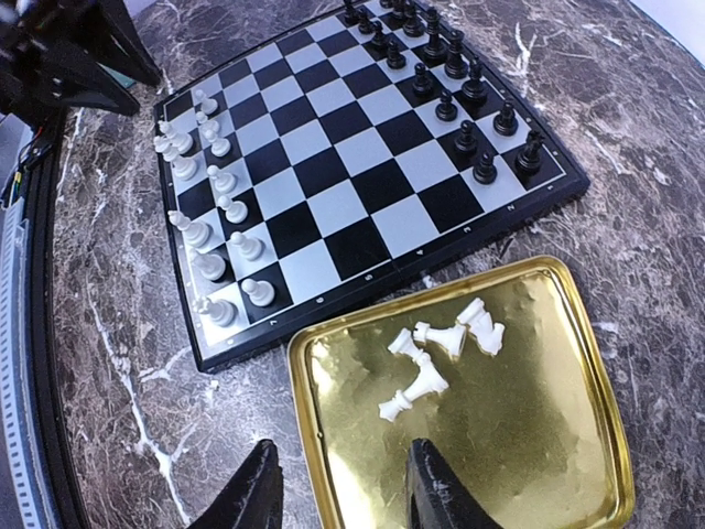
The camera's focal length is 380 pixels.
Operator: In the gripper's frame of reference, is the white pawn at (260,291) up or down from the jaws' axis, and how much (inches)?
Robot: The up/down move of the end effector in its own frame that lines it up with the white pawn at (260,291) is 0.9 in down.
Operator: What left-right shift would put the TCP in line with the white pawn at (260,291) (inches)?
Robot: Maybe 2.0 in to the left.
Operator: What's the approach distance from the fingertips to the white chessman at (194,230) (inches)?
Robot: Around 6.8 in to go.
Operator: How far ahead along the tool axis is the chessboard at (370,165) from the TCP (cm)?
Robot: Still 18.7 cm.
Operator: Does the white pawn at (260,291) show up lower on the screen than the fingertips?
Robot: No.
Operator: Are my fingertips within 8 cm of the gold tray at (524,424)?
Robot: no
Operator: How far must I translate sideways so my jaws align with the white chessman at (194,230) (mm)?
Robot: That's 105 mm to the left.
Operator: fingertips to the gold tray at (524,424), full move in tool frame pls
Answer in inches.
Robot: The fingertips will meet the gold tray at (524,424) after a gripper-frame move of 4.0 in to the right, 2.9 in down and 2.6 in forward.
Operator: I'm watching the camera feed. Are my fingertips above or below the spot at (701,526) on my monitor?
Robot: In the image, the fingertips are above the spot at (701,526).
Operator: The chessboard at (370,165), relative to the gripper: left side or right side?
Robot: Hmm, right.
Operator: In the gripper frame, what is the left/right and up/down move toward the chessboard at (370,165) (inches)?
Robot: It's 0.7 in to the right and 1.6 in up.
